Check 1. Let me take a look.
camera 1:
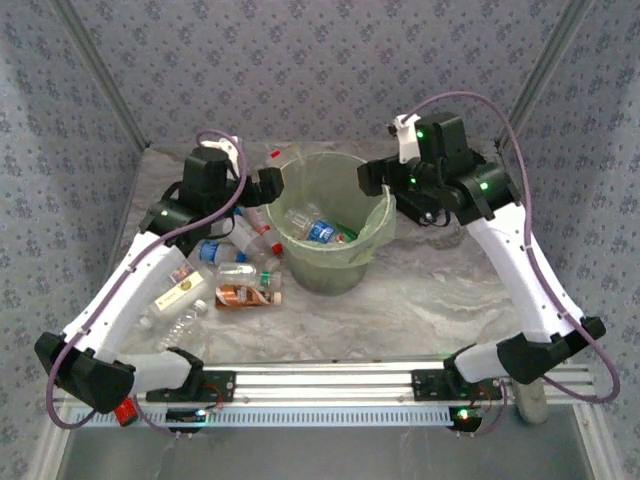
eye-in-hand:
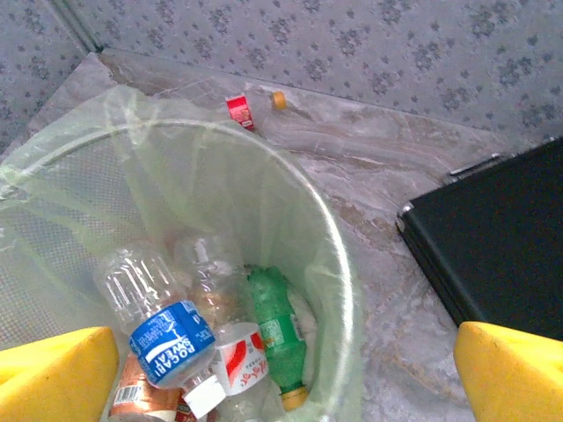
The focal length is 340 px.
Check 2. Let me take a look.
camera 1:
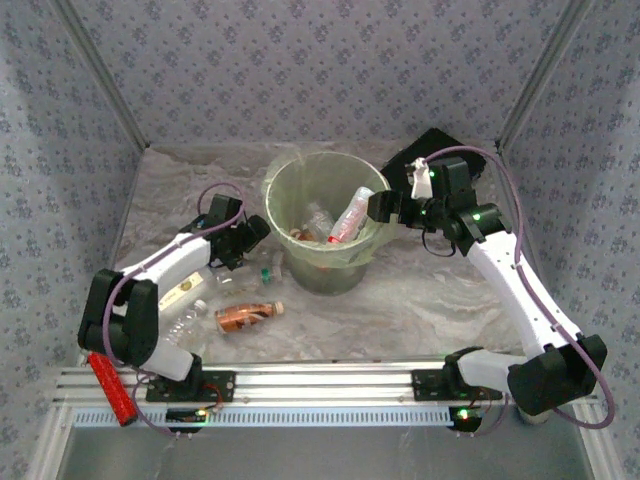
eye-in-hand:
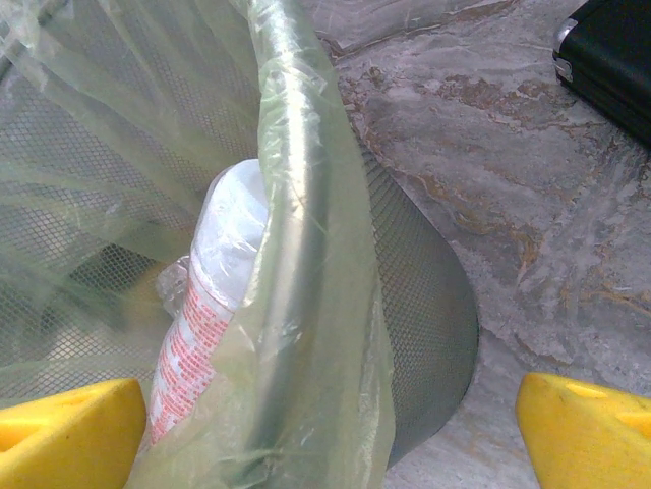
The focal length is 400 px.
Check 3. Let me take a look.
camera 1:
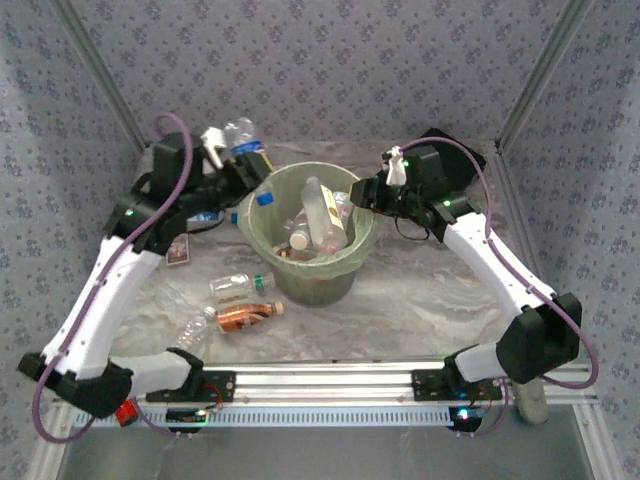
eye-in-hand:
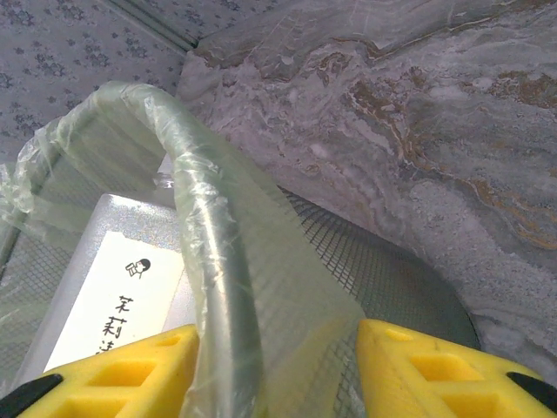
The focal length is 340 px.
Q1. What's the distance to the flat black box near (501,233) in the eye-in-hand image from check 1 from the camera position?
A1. 397 millimetres

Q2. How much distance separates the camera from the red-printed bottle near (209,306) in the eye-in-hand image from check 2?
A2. 118 millimetres

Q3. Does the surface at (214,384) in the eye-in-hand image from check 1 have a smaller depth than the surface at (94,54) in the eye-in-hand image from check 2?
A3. No

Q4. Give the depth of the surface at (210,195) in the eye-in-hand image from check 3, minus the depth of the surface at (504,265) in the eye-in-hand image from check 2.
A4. -241 millimetres

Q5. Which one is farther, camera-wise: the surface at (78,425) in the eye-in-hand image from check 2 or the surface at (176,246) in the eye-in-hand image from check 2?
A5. The surface at (176,246) in the eye-in-hand image from check 2

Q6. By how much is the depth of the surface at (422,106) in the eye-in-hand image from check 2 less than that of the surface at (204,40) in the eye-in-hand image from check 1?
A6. 255 millimetres

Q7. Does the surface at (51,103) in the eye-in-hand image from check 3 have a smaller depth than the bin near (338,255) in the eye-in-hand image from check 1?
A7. No

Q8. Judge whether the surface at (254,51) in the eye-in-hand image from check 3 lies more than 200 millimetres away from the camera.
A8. Yes

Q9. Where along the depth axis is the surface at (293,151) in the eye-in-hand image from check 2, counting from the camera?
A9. 72 millimetres

